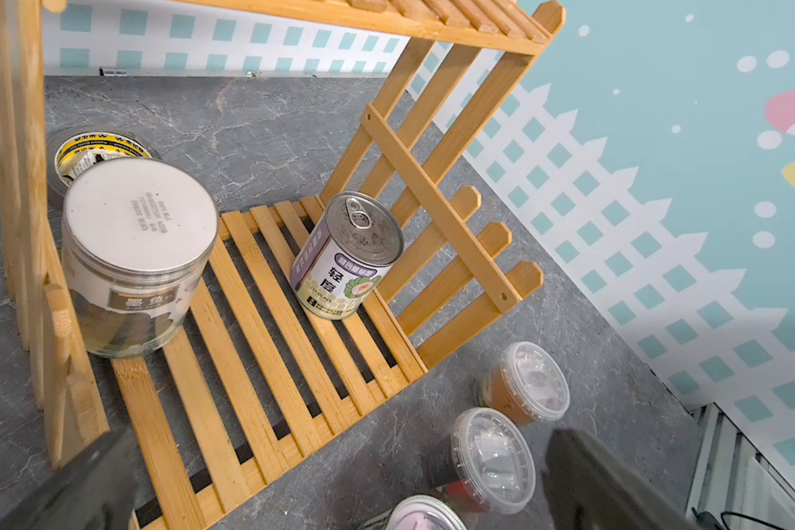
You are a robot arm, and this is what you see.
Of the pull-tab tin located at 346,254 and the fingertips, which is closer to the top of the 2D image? The pull-tab tin located at 346,254 is nearer the top of the 2D image than the fingertips.
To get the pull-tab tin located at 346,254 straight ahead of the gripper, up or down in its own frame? It's down.
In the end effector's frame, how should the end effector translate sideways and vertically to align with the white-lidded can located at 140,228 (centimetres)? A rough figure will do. You'd move 11 centimetres left and 3 centimetres down.
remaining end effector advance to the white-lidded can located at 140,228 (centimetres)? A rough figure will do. Looks like 15 centimetres.
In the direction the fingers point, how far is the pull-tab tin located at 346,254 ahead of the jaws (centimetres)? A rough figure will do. Approximately 23 centimetres.
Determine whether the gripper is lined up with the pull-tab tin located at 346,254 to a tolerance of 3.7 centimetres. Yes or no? no
